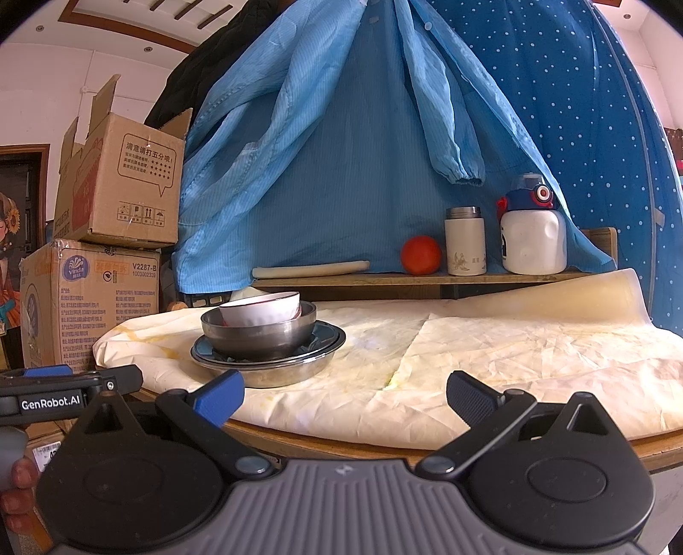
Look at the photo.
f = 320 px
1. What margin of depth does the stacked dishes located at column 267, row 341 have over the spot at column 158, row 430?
20.9 centimeters.
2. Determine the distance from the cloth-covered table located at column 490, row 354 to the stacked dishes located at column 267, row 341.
22.6 centimeters.
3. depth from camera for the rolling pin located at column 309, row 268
61.1 centimeters.
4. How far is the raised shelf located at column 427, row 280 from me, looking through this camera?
50.5 centimeters.
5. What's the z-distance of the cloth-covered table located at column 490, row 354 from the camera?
30.4 centimeters.
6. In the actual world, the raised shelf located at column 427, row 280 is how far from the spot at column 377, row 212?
18.0 centimeters.
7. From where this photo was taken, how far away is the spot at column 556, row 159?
46.1 centimeters.
